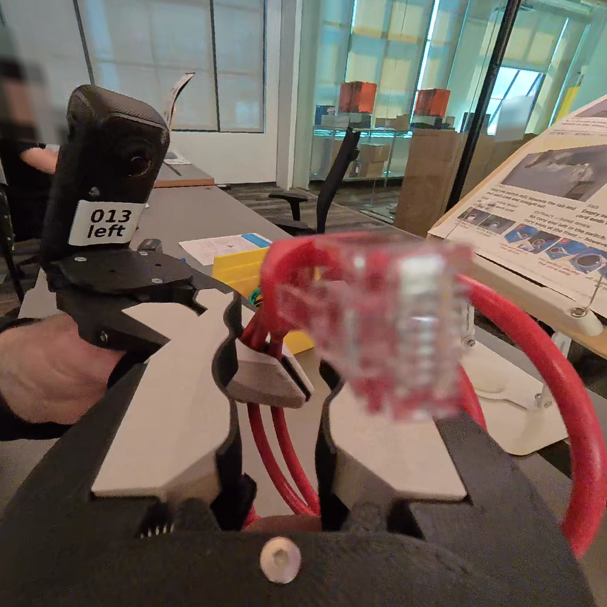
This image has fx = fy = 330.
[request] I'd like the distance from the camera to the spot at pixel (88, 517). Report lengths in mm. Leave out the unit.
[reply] 52
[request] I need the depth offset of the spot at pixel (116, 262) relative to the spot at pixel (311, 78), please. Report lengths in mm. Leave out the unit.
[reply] -4830
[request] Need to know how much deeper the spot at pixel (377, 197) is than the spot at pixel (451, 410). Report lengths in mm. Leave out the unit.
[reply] 5151
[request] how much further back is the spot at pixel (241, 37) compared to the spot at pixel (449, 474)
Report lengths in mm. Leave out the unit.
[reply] 4655
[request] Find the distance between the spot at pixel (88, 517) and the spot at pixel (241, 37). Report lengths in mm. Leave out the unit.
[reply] 5906
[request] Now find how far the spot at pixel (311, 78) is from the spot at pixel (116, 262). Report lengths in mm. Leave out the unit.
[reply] 5736
